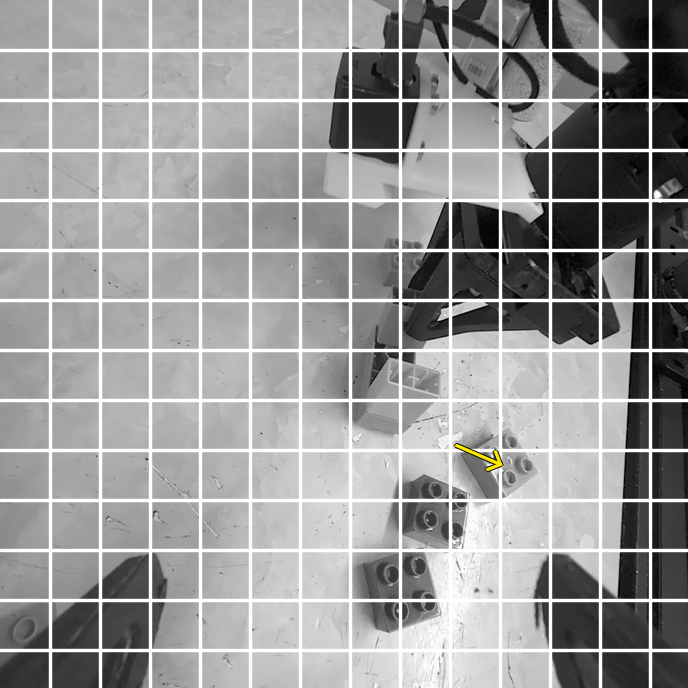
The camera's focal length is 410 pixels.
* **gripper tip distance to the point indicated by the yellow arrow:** 198 millimetres
